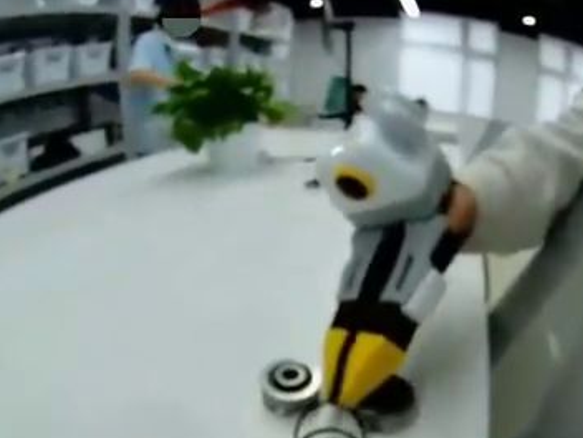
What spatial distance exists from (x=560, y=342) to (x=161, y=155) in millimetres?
1418

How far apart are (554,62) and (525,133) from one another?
5235 mm

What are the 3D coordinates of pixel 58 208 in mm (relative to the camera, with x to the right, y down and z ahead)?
(-579, -59, 752)

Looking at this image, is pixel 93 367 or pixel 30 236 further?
pixel 30 236

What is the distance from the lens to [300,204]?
632 millimetres

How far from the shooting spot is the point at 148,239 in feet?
1.658

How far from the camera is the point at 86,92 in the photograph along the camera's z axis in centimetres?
239.9

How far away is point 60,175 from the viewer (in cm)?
227.7

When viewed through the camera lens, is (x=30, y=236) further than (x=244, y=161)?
No

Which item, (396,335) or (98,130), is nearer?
(396,335)

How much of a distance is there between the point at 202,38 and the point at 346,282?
3.809 m

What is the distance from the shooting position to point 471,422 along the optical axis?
7.47 inches

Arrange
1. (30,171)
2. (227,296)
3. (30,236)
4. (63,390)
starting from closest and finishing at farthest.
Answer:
(63,390) < (227,296) < (30,236) < (30,171)

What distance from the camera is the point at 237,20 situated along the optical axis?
3.257m

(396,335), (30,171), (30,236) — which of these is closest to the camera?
(396,335)

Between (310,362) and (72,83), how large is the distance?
7.633ft

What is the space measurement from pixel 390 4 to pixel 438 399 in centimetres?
544.4

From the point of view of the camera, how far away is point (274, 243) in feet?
1.557

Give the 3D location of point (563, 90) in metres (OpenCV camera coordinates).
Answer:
(3.639, -2.051, 3.587)

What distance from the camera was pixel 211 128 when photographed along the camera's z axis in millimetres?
849

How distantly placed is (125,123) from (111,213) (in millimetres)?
1940

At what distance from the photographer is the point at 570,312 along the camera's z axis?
0.698ft

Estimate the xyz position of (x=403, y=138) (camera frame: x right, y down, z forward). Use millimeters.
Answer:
(67, -51, 205)
